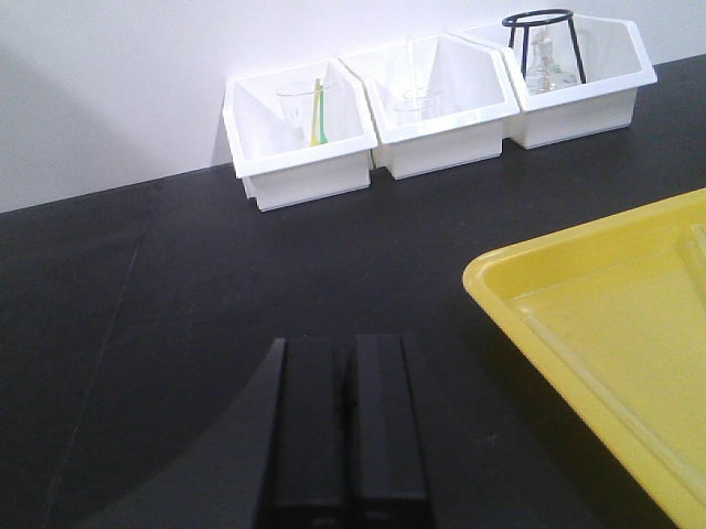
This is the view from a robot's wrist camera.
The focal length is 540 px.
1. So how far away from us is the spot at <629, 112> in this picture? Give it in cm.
63.8 cm
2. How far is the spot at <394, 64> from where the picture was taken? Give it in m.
0.771 m
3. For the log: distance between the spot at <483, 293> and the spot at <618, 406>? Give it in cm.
9.9 cm
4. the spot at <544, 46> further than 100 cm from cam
no
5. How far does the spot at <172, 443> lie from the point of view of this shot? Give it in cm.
34.1 cm
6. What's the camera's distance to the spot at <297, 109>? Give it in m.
0.745 m
